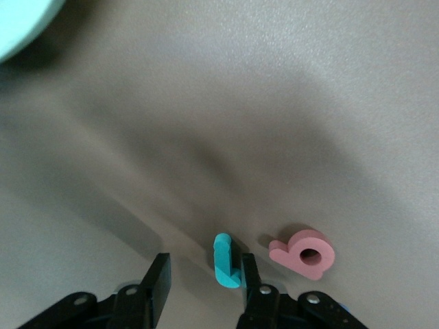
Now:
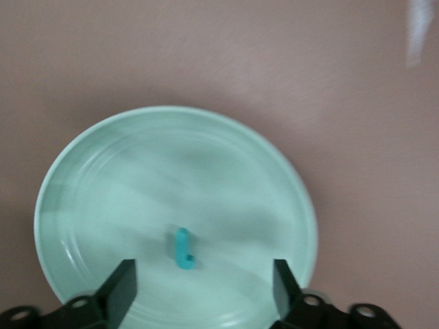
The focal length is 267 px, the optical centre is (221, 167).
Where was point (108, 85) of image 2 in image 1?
out of view
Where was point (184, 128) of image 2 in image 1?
out of view
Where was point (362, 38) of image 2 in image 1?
out of view
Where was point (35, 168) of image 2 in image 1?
out of view
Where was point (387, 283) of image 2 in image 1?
[293, 51]
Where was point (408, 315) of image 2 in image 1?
[321, 133]
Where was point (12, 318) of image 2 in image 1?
on the gripper
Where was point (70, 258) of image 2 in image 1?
out of view
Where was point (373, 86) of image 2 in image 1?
out of view
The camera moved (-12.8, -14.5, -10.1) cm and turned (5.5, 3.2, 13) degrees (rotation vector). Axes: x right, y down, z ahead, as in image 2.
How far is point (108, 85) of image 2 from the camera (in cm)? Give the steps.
Match in image 1: out of view, so can't triangulate
Depth by eye ≈ 18.6 cm
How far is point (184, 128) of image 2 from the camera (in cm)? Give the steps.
Match in image 1: out of view, so can't triangulate
Depth by eye ≈ 17.9 cm
